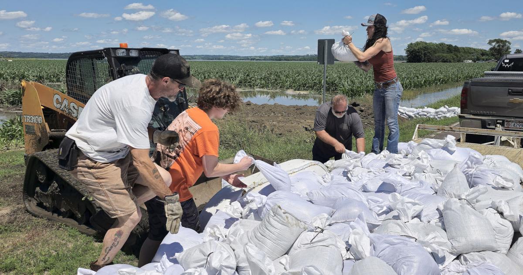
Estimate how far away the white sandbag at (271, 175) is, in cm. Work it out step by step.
Edge pixels: (260, 160), (286, 191)
Real span ≈ 34.3 cm
Apparent span = √((286 - 260)² + (191 - 160)²) = 40 px
Focal length ≈ 380 px
Depth = focal length × real span / apparent span = 380 × 34.3 / 40 = 325.8 cm
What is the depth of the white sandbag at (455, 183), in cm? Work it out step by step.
Edge pixels: (460, 169), (437, 195)
Real span ≈ 28.9 cm
Apparent span = √((460 - 437)² + (195 - 169)²) = 35 px
Depth = focal length × real span / apparent span = 380 × 28.9 / 35 = 313.8 cm
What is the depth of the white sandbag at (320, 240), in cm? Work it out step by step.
Edge pixels: (288, 251), (346, 252)
Real span ≈ 37.0 cm
Apparent span = √((346 - 288)² + (252 - 251)²) = 58 px
Depth = focal length × real span / apparent span = 380 × 37.0 / 58 = 242.4 cm
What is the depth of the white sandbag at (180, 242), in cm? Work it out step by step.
Edge pixels: (152, 262), (193, 230)
Real span ≈ 37.4 cm
Apparent span = √((193 - 152)² + (262 - 230)²) = 52 px
Depth = focal length × real span / apparent span = 380 × 37.4 / 52 = 273.3 cm
